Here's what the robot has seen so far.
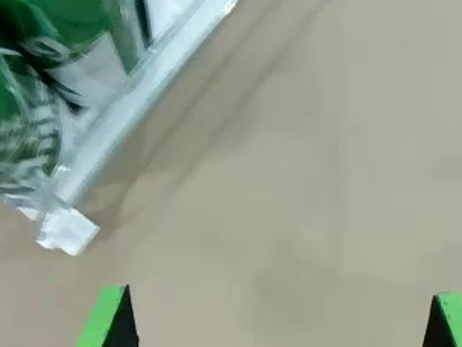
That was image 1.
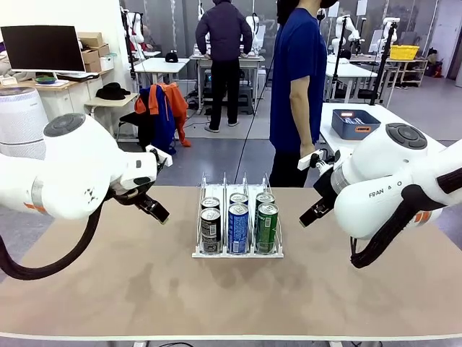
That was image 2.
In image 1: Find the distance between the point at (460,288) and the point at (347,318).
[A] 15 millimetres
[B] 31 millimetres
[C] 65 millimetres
C
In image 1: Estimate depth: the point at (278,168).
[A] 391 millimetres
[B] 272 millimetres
B
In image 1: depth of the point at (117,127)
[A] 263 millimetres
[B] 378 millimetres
A
